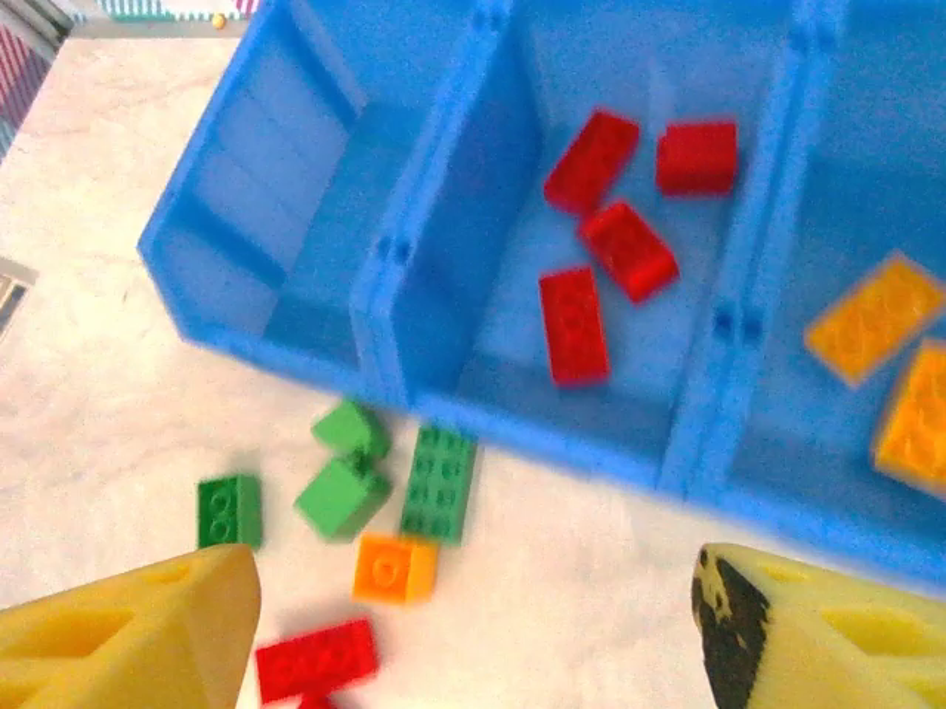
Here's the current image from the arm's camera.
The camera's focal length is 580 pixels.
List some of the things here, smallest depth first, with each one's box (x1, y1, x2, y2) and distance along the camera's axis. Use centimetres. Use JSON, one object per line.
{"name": "orange toy brick", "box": [875, 340, 946, 496], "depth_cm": 26.8}
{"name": "orange toy brick", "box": [804, 253, 946, 387], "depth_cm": 28.4}
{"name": "orange toy brick", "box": [352, 535, 438, 604], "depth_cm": 30.0}
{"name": "red toy brick", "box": [256, 617, 378, 705], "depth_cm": 31.6}
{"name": "red toy brick", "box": [656, 121, 738, 196], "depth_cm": 32.7}
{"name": "green toy brick", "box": [294, 453, 392, 541], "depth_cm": 32.9}
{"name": "green toy brick", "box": [401, 425, 476, 545], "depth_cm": 33.1}
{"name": "red toy brick", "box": [540, 267, 609, 386], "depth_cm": 33.2}
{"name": "red toy brick", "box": [579, 202, 678, 303], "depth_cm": 33.2}
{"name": "green toy brick", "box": [312, 399, 390, 459], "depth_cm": 34.2}
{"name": "green toy brick", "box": [198, 474, 263, 548], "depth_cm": 35.8}
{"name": "red toy brick", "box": [544, 109, 640, 217], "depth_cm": 35.8}
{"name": "blue plastic bin", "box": [140, 0, 946, 585], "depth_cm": 42.3}

